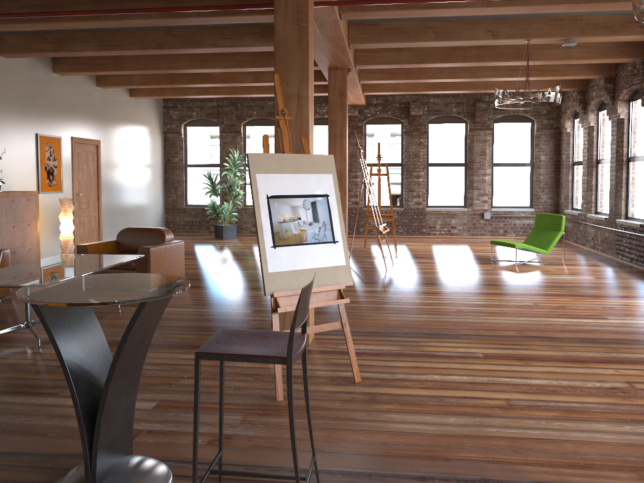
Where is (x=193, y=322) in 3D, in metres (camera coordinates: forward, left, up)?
(5.76, 1.25, -0.78)

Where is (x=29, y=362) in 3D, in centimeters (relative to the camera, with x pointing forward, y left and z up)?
(452, 223, -92)

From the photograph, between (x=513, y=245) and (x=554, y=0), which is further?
(x=513, y=245)

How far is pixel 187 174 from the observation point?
47.8 ft

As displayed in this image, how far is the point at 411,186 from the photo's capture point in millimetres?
13831

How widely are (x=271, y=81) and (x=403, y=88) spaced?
2.82 m

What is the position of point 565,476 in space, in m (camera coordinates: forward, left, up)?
(2.83, -1.14, -1.10)

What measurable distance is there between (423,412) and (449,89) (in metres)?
9.25

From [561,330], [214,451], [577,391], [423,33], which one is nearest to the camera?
[214,451]

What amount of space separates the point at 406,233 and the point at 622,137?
529cm

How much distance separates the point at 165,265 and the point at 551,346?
4.61 m

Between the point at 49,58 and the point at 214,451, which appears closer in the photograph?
the point at 214,451

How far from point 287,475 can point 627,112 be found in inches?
377

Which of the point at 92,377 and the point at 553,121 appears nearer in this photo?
the point at 92,377

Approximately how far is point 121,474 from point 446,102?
482 inches

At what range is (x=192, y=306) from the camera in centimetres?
644

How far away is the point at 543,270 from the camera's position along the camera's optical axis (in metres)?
8.94

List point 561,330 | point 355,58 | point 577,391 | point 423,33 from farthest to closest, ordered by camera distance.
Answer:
1. point 355,58
2. point 423,33
3. point 561,330
4. point 577,391

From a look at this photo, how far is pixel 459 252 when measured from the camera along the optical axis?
11.2 metres

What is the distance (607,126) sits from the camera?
35.9ft

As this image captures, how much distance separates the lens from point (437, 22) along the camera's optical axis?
7.36m

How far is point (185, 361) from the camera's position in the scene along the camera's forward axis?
454 centimetres

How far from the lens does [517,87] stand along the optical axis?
7.09 m
